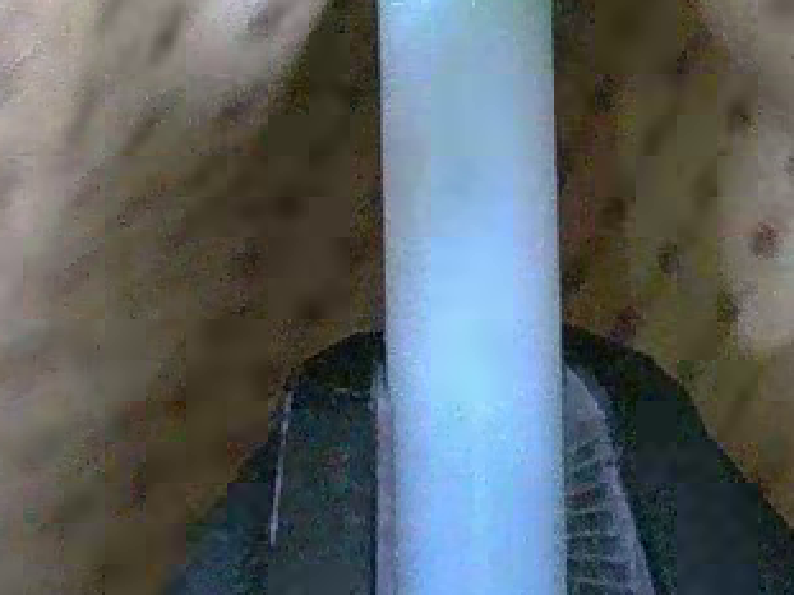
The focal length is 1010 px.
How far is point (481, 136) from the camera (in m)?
0.079
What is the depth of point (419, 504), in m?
0.077
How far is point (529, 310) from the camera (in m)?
0.079
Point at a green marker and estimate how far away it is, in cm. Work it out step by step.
Pixel: (468, 353)
Edge pixels: (385, 295), (561, 290)
Size in pixels = sqrt((561 - 385)**2 + (295 - 290)**2) = 176 px
Real size ~ 1.4 cm
Depth = focal length * real size / size in pixels = 1010 * 1.4 / 176 = 8.0 cm
